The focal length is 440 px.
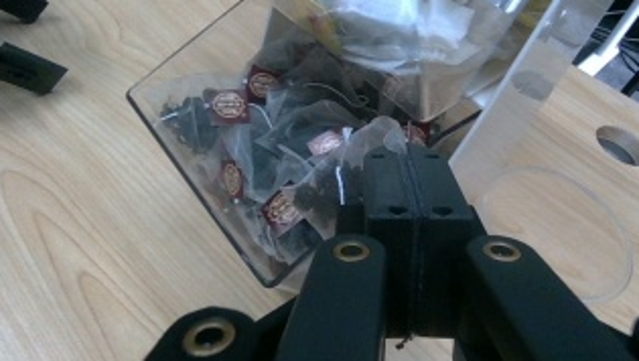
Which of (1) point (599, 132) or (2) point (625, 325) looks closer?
(2) point (625, 325)

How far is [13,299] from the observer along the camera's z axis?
23.3 cm

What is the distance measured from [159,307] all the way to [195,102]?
0.354 feet

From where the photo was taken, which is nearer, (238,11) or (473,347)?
(473,347)

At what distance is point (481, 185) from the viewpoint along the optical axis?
11.89 inches

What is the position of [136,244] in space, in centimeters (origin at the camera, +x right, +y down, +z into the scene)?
(-10.2, 3.6, 25.9)

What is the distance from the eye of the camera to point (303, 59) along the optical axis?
0.228 metres

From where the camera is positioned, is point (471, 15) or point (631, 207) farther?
point (631, 207)

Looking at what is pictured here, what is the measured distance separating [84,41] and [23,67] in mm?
77

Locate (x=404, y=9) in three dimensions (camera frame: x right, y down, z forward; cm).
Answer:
(2.7, -5.5, 13.8)

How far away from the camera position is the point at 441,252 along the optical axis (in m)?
0.081

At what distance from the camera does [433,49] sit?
0.137 metres

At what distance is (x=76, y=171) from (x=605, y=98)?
1.523ft

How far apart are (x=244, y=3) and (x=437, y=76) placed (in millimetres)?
130

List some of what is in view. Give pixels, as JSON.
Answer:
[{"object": "thin string", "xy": [339, 185]}]

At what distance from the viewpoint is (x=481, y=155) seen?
0.744 feet

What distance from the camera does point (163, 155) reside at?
0.304m

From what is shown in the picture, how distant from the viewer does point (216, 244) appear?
0.265 metres
